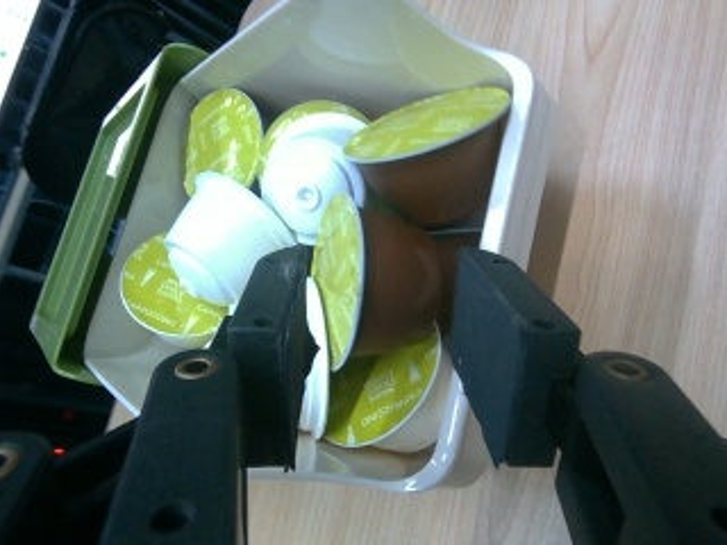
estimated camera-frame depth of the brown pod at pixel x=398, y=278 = 13 centimeters
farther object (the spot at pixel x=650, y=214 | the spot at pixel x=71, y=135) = The spot at pixel x=71, y=135
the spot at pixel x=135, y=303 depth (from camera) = 19 centimeters
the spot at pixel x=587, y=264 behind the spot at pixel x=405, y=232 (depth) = 3 centimeters
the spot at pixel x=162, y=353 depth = 22 centimeters
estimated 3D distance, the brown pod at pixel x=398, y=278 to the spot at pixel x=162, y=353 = 13 centimeters
